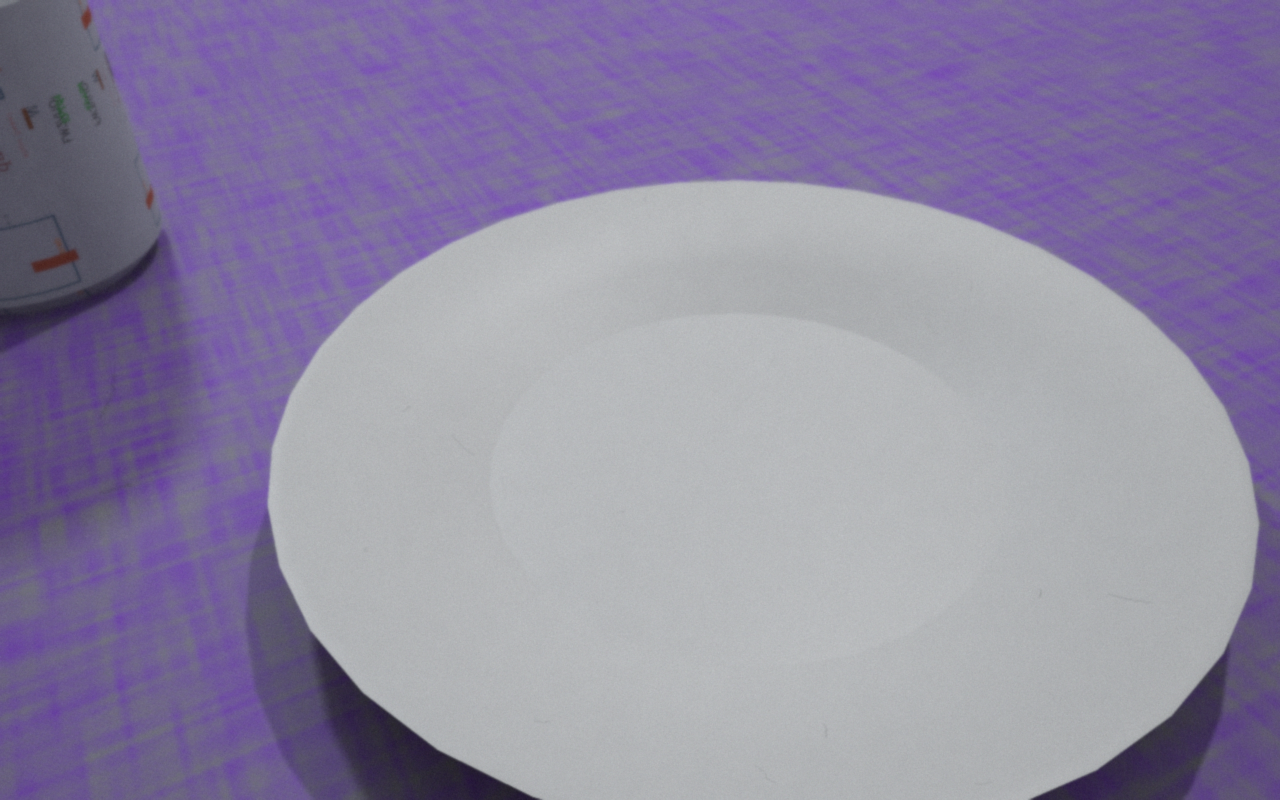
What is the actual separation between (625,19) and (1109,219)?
0.756ft

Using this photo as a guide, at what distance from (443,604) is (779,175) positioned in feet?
0.668

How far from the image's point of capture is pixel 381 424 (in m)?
0.233

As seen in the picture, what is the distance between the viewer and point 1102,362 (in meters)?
0.241

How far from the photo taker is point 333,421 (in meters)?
0.228

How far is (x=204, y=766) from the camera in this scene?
0.184 m

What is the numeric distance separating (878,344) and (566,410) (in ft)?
0.264

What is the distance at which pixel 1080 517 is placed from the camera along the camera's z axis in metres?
0.212

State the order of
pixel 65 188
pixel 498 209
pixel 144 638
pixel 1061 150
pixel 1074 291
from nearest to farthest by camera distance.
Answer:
pixel 144 638
pixel 1074 291
pixel 65 188
pixel 498 209
pixel 1061 150

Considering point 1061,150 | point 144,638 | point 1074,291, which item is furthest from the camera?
point 1061,150

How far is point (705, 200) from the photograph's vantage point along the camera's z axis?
0.297 m

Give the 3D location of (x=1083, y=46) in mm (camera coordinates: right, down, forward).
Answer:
(176, -140, 424)

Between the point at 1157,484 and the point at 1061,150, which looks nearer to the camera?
the point at 1157,484

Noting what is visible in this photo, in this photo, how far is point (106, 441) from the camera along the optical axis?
25.2 cm

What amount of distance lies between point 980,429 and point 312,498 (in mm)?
145

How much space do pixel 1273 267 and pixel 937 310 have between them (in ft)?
0.351

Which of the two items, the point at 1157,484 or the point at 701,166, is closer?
the point at 1157,484

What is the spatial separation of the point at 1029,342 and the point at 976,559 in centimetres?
6.6

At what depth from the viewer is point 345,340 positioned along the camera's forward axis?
9.71 inches

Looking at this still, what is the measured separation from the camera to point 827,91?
396 mm

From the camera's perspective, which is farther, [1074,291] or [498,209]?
[498,209]

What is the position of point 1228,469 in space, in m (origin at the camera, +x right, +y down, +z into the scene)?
(0.114, 0.013, 0.206)

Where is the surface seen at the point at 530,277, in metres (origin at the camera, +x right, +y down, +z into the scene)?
(-0.028, -0.032, 0.277)
